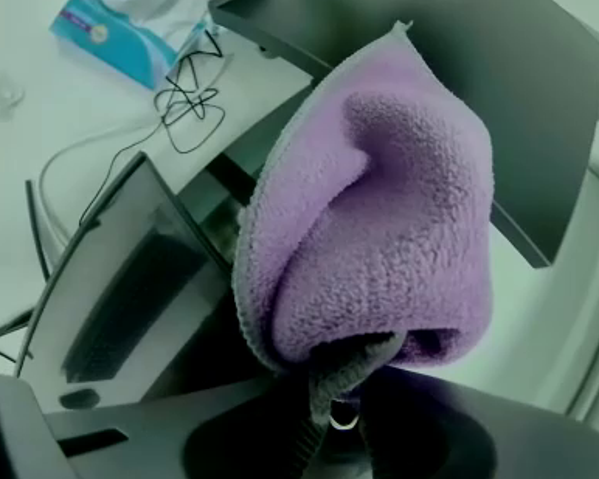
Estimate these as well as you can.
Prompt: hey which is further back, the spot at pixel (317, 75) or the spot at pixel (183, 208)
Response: the spot at pixel (183, 208)

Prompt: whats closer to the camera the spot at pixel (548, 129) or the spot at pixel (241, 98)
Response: the spot at pixel (548, 129)

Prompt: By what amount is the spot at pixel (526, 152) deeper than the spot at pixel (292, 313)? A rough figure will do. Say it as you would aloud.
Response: three centimetres

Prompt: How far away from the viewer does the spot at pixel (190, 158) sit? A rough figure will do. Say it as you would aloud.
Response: forty-two centimetres

